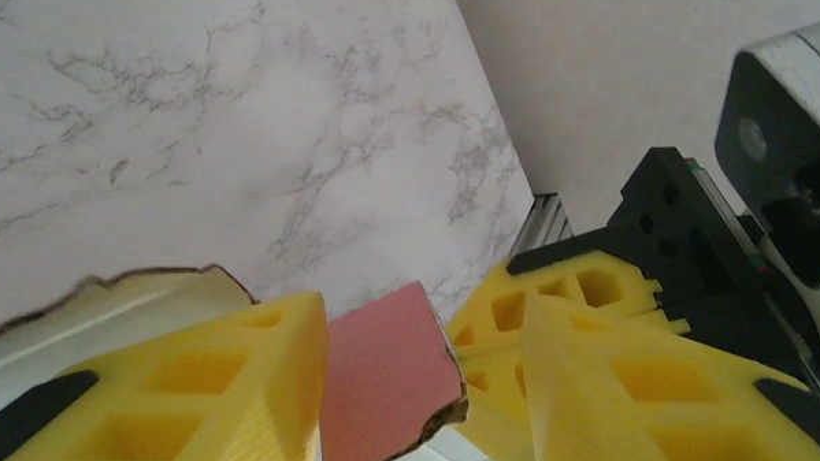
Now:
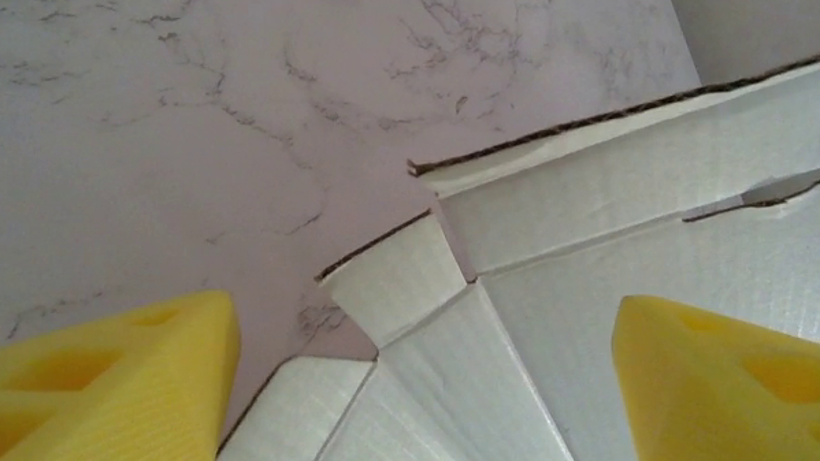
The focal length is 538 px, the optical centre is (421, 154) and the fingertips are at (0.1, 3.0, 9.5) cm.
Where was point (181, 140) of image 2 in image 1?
out of view
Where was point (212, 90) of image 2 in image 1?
out of view
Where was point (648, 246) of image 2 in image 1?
out of view
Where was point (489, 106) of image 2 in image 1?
[163, 160]
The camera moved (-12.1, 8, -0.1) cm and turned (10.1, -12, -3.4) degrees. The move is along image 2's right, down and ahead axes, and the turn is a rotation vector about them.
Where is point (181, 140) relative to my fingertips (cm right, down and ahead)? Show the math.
In image 1: out of view, so can't triangulate
Estimated depth ≈ 18.8 cm
Right of the camera = (x − centre x) × depth ÷ focal length = (181 − 421) × 18.8 ÷ 538 = -8.4 cm
Down from the camera = (y − centre y) × depth ÷ focal length = (140 − 154) × 18.8 ÷ 538 = -0.5 cm
Offset = (right, down, depth) − fingertips = (-8.4, -0.5, 18.8) − (0.1, 3.0, 9.5) = (-8.5, -3.5, 9.3) cm
Between the fingers? no
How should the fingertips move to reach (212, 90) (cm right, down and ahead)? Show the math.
In image 1: out of view, so can't triangulate
Estimated depth ≈ 20.0 cm
Right of the camera = (x − centre x) × depth ÷ focal length = (212 − 421) × 20.0 ÷ 538 = -7.8 cm
Down from the camera = (y − centre y) × depth ÷ focal length = (90 − 154) × 20.0 ÷ 538 = -2.4 cm
Offset = (right, down, depth) − fingertips = (-7.8, -2.4, 20.0) − (0.1, 3.0, 9.5) = (-7.9, -5.4, 10.5) cm
Between the fingers? no
